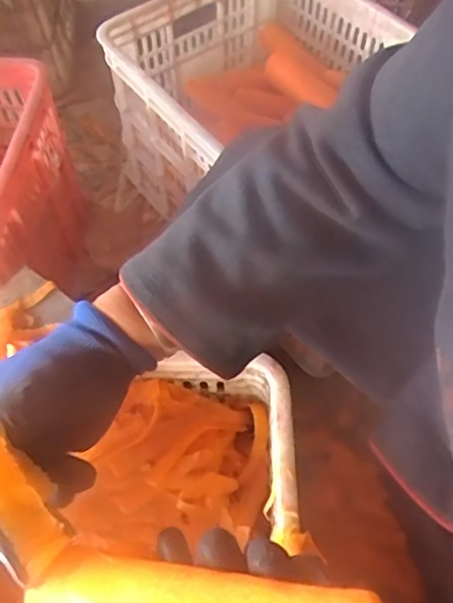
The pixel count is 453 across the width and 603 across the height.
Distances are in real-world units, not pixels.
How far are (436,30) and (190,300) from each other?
201mm

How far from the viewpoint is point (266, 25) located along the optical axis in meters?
0.917

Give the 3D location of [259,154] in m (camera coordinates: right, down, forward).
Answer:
(0.022, -0.099, 0.379)

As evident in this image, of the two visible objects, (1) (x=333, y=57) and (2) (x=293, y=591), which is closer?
(2) (x=293, y=591)

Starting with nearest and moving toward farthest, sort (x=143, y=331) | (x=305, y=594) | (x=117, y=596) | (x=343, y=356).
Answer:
(x=305, y=594), (x=117, y=596), (x=143, y=331), (x=343, y=356)

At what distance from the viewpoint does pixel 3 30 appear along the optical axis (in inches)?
38.64

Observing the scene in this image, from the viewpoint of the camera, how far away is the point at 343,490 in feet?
2.417

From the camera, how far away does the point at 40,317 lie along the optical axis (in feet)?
1.780

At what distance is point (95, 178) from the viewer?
1015 mm

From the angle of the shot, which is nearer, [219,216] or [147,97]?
[219,216]

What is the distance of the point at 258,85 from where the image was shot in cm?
86.9

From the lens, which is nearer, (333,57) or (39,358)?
(39,358)

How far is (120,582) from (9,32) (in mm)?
980

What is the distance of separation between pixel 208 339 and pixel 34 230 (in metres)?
0.448

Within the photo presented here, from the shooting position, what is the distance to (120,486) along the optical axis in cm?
53.3

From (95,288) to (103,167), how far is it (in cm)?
23.0

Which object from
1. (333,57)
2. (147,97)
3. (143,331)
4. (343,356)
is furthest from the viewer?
(333,57)

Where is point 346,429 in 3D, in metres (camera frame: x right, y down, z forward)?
(0.158, 0.167, 0.791)

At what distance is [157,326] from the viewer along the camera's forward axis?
1.205ft

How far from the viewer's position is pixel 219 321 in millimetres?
366

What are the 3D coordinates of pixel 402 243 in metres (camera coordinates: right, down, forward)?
(0.113, -0.037, 0.372)

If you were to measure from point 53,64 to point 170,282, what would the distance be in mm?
845

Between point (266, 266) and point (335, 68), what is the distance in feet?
2.019
